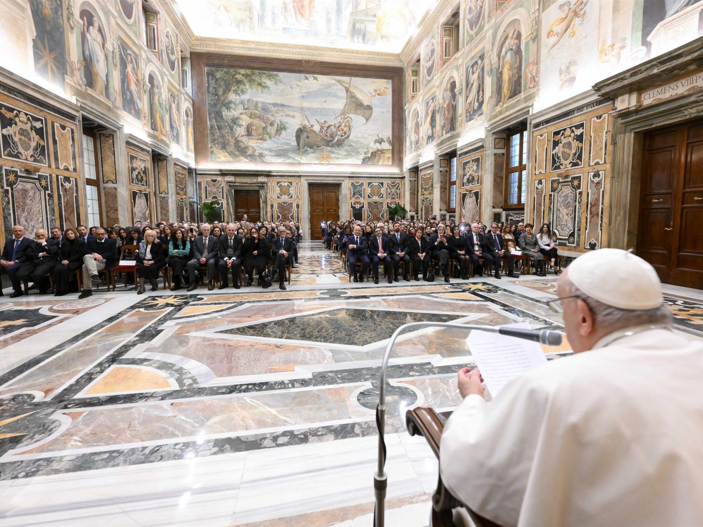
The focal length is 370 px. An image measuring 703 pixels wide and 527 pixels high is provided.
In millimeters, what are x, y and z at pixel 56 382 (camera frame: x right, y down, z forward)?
(-2563, 1039, 3328)

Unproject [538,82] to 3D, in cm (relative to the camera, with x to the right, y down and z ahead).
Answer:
(500, -484, 982)

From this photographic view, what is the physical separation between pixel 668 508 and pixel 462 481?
413 mm

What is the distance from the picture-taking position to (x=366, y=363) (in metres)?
3.60

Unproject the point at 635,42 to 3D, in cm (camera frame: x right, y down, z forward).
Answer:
(539, -419, 690)

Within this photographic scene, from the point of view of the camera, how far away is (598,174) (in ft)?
26.2

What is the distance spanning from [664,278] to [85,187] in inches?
515

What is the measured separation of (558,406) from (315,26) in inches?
916

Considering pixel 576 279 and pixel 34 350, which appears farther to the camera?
pixel 34 350

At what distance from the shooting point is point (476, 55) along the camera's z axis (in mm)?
13046

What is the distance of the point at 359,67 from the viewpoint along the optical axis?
20.9m

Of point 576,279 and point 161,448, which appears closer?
point 576,279

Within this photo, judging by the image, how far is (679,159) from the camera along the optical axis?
6.61 m

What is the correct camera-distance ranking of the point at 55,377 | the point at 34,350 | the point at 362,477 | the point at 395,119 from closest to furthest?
the point at 362,477
the point at 55,377
the point at 34,350
the point at 395,119

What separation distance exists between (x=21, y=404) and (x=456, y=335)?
13.3 ft

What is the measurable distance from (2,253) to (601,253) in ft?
31.0

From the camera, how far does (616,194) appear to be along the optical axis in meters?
7.49

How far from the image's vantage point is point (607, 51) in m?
7.54

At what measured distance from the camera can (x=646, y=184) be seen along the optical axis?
7275mm

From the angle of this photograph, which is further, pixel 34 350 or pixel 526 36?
pixel 526 36

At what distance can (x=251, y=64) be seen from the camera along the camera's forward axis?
19.8 m

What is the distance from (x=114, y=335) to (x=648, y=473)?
527 centimetres

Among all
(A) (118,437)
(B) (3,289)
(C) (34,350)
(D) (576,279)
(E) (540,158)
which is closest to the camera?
(D) (576,279)
